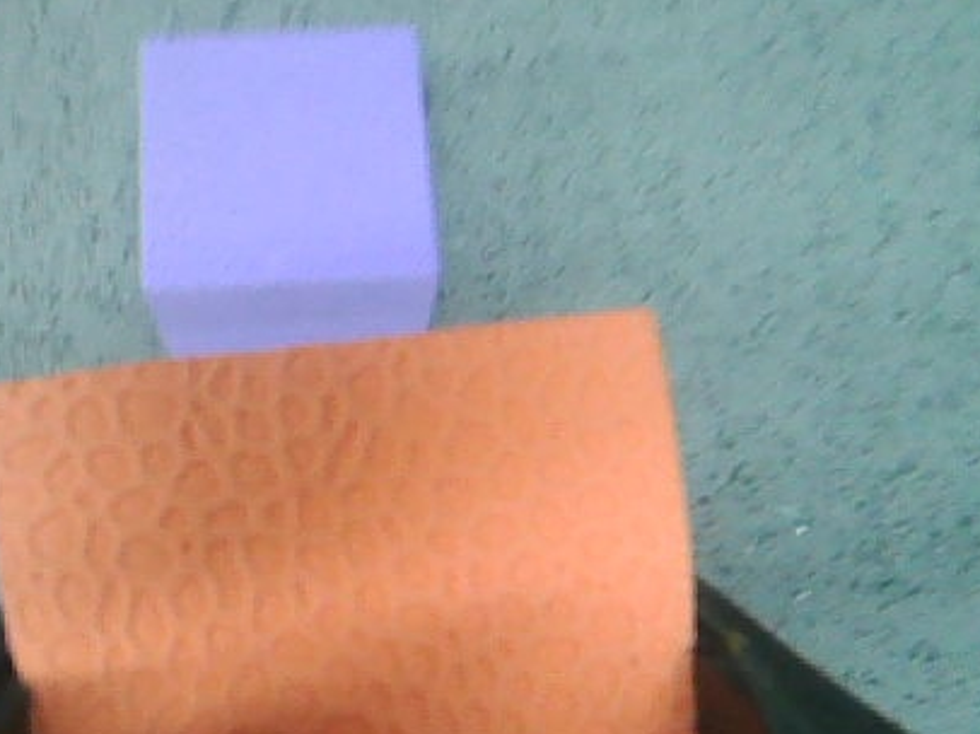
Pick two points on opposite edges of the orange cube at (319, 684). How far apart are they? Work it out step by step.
Physical span ≈ 5.6 cm
Opposite edges: (31, 701), (694, 663)
Apparent span = √((694 − 31)² + (701 − 663)²) = 664 px
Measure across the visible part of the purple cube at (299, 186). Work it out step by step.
Physical span ≈ 6.0 cm
Opposite edges: (142, 198), (433, 177)
Apparent span = √((433 − 142)² + (198 − 177)²) = 292 px
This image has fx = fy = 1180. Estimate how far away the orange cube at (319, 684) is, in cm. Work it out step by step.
Depth = focal length × physical span ÷ apparent span = 1180 × 5.6 ÷ 664 = 10.0 cm
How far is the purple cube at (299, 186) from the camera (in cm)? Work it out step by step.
Depth = focal length × physical span ÷ apparent span = 1180 × 6.0 ÷ 292 = 24.2 cm
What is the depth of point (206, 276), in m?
0.236
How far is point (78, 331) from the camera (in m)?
0.297
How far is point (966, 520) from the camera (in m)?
0.283
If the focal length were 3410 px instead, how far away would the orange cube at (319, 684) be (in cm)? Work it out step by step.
Depth = focal length × physical span ÷ apparent span = 3410 × 5.6 ÷ 664 = 28.8 cm
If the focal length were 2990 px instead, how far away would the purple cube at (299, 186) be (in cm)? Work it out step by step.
Depth = focal length × physical span ÷ apparent span = 2990 × 6.0 ÷ 292 = 61.4 cm
